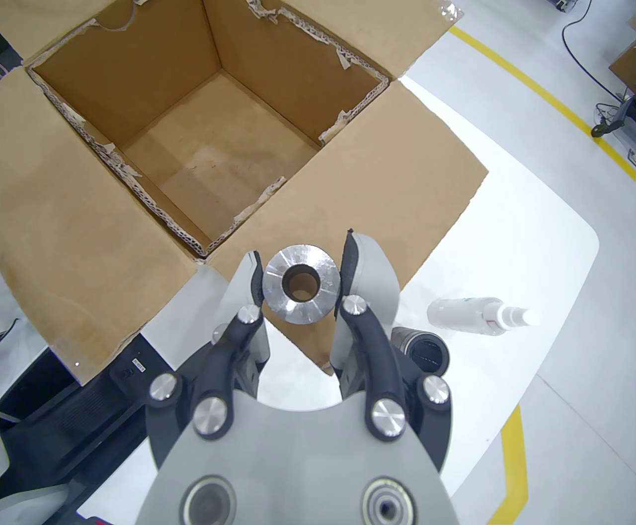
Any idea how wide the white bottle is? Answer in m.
0.038 metres
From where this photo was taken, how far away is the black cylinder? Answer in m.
0.249 metres
